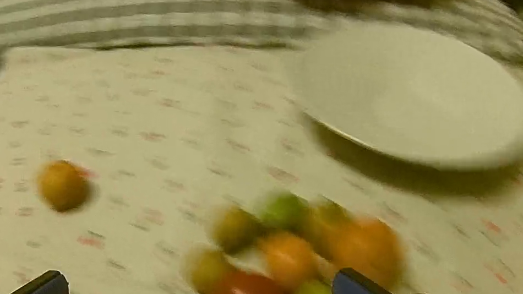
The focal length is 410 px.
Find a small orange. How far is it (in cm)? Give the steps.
Position in the image: (292, 265)
Edges: (267, 267), (313, 252)
Span in pixels = sqrt((313 - 267)**2 + (267 - 252)**2) = 48 px
Real span ~ 2.6 cm
Distance = focal length * real span / span in pixels = 410 * 2.6 / 48 = 22.2 cm
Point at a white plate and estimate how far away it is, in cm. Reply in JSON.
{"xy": [408, 93], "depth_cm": 33.4}
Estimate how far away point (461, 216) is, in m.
0.235
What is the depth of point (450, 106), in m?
0.308
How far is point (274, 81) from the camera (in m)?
0.367
